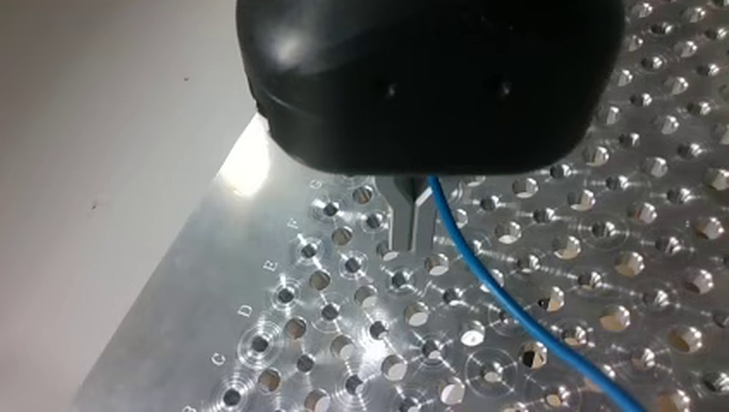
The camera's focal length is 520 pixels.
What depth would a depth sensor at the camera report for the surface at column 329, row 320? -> 19 cm.
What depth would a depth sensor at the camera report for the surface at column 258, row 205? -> 22 cm.
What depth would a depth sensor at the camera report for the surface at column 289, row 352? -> 19 cm.
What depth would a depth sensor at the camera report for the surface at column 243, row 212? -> 22 cm.
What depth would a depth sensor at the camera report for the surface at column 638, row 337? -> 16 cm.
